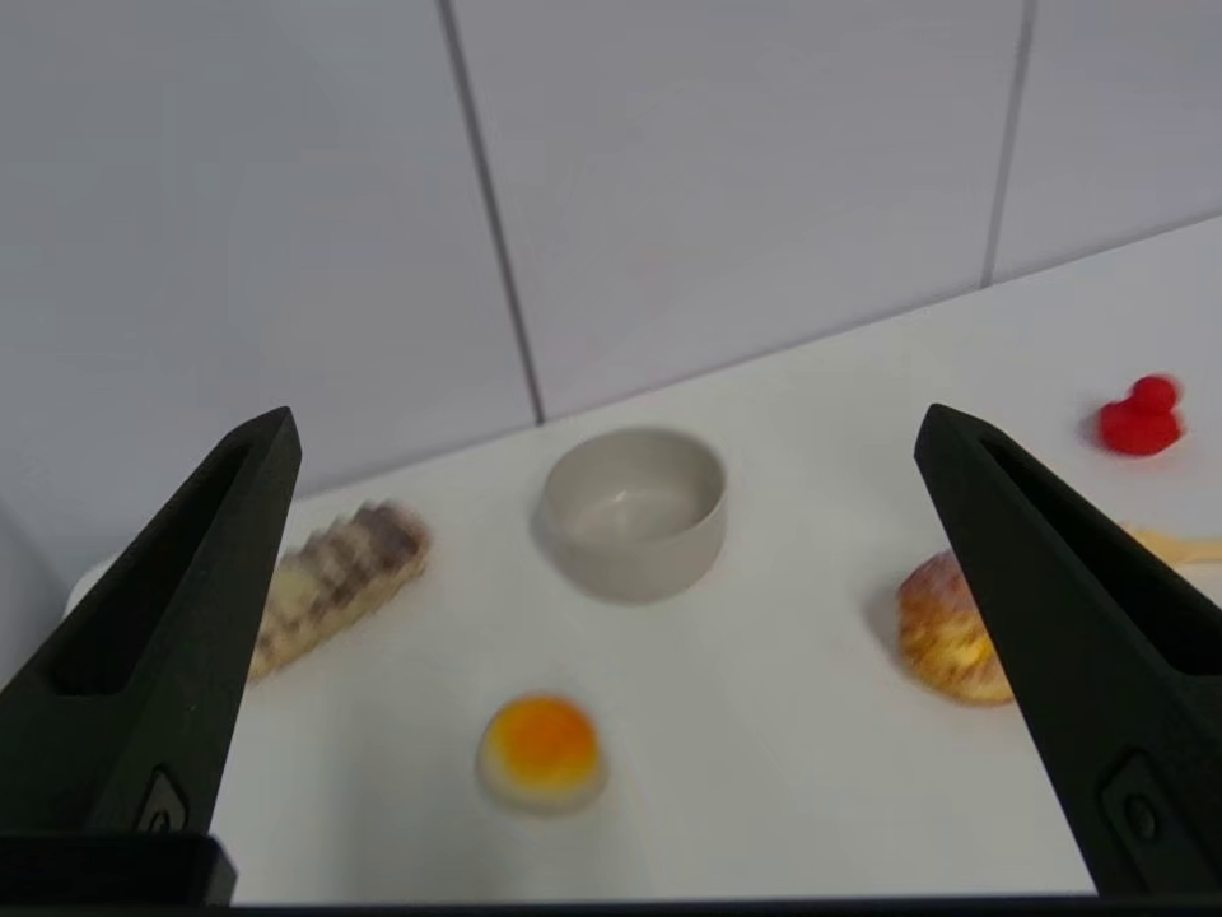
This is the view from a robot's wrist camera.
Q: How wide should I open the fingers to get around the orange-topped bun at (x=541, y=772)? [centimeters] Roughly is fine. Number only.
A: 6
